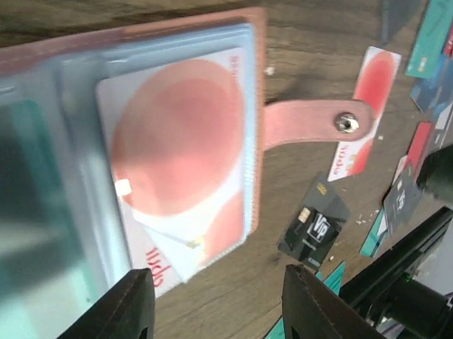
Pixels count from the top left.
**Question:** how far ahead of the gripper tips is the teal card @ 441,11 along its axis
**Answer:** about 20.7 cm

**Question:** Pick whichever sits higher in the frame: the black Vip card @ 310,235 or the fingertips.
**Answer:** the black Vip card @ 310,235

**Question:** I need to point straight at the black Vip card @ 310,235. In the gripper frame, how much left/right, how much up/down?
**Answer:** right 6.3 cm and down 7.7 cm

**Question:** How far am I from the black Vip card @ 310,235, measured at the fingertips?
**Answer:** about 16.0 cm

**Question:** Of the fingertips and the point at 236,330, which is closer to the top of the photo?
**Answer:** the fingertips

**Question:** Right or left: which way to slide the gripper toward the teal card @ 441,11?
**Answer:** right

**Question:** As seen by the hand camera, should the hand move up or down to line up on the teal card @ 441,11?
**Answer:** up

